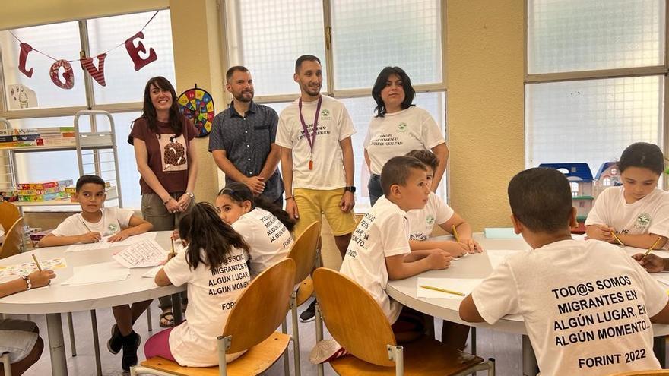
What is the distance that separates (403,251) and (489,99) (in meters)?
1.98

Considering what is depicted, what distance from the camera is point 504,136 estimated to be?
332 centimetres

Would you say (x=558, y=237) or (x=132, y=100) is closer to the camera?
(x=558, y=237)

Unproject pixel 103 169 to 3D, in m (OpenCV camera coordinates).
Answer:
(-2.10, -0.17, 4.43)

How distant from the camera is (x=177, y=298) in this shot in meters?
2.58

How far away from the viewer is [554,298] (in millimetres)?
1126

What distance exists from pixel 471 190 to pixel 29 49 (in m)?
4.15

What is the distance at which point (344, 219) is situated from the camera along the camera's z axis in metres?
3.08

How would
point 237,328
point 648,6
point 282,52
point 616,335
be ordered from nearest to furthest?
point 616,335
point 237,328
point 648,6
point 282,52

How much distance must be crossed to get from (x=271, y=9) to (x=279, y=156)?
1.35m

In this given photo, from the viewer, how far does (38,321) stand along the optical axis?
340 cm

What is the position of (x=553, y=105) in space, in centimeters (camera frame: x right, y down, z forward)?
(153, -58, 341)

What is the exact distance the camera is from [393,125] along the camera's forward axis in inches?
117

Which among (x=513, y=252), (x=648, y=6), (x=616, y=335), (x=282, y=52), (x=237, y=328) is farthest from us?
(x=282, y=52)

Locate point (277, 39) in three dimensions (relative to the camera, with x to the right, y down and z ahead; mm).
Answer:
(-464, -1198, 3939)

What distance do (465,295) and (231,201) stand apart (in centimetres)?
115

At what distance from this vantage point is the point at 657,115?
324 centimetres

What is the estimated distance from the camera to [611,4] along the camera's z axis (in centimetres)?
322

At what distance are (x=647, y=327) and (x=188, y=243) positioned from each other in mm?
1418

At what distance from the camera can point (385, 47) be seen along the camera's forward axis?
12.1ft

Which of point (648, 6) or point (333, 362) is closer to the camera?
point (333, 362)

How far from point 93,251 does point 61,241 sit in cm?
34
